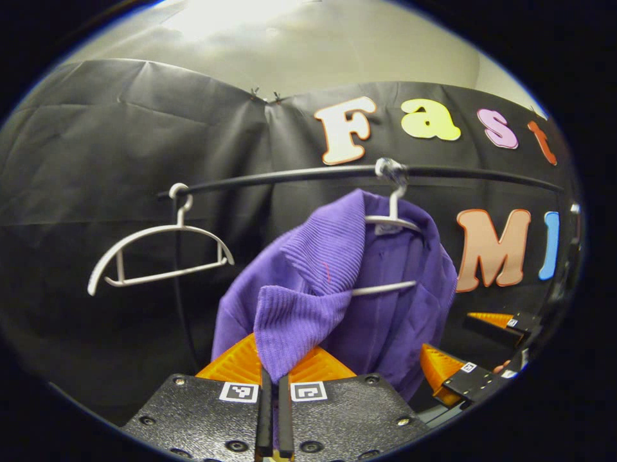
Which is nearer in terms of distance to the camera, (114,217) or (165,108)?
(114,217)

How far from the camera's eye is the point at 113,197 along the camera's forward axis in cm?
29.2

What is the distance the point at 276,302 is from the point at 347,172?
8.44 inches

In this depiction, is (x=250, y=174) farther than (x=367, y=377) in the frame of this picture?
Yes

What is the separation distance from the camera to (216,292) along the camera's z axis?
0.572 meters

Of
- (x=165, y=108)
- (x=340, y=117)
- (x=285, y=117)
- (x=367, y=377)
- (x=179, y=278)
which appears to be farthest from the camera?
(x=285, y=117)

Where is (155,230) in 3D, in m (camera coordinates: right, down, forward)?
(-0.239, -0.002, 0.260)

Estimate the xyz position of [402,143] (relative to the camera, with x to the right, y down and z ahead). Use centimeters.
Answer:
(34.3, -34.4, 61.0)

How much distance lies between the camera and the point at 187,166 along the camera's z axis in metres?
0.483

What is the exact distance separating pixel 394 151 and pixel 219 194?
610mm

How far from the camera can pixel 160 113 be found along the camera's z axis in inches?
15.16

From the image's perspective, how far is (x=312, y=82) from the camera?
2.826 ft

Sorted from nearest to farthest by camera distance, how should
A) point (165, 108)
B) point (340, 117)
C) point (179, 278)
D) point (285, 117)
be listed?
point (179, 278)
point (165, 108)
point (340, 117)
point (285, 117)

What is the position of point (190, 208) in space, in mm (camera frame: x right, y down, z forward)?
(-317, -71, 487)

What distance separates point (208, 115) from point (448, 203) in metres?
0.861

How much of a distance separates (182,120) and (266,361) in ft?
2.294

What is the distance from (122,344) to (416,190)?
0.983 m

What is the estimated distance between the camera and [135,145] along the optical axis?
33.4 cm

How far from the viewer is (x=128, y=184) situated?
0.326 m

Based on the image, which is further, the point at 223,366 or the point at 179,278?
the point at 179,278

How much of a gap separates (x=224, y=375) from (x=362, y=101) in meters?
0.940

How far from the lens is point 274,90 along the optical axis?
0.919 m

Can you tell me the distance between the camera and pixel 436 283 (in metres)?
0.230
